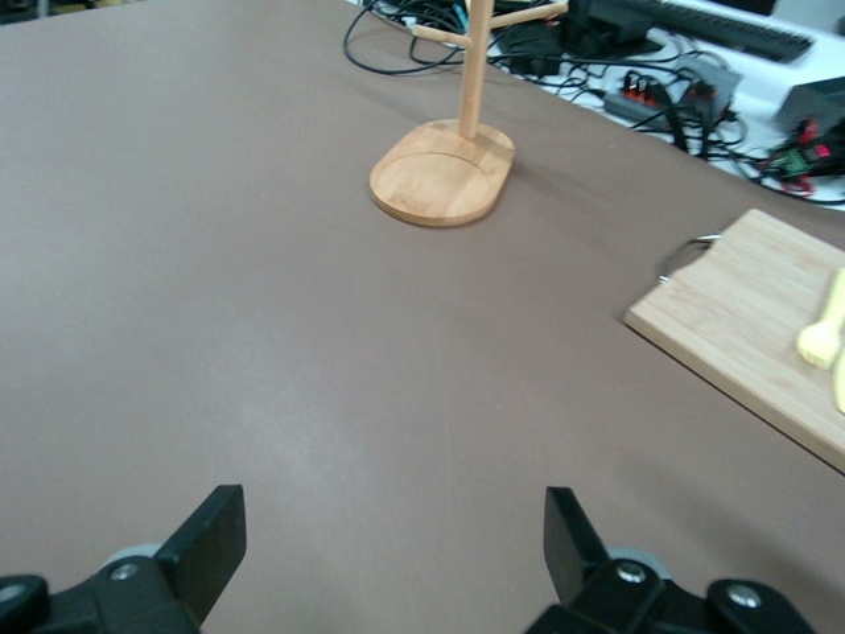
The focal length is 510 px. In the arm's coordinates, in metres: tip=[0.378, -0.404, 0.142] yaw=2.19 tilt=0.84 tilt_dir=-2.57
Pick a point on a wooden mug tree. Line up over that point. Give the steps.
Wooden mug tree: pixel (441, 177)
Spot straight below the gripper: (394, 627)
Gap right in the picture ≈ 0.037 m
Gap up in the picture ≈ 0.427 m
Picture right, in the arm's axes = (cos(yaw), sin(yaw)) = (cos(2.19), sin(2.19)) = (-0.580, 0.814)
Picture up, in the arm's axes = (-sin(yaw), cos(yaw)) = (-0.814, -0.580)
Move = gap right * picture right + gap up * picture up = 0.037 * (-0.580, 0.814) + 0.427 * (-0.814, -0.580) = (-0.369, -0.218) m
Goal = tip + move = (0.378, -0.404) + (-0.369, -0.218) = (0.009, -0.622) m
Distance to move = sqrt((-0.369)^2 + (-0.218)^2) = 0.429 m
Lined up to begin with (within 0.02 m)? 0.429 >= 0.02, so no
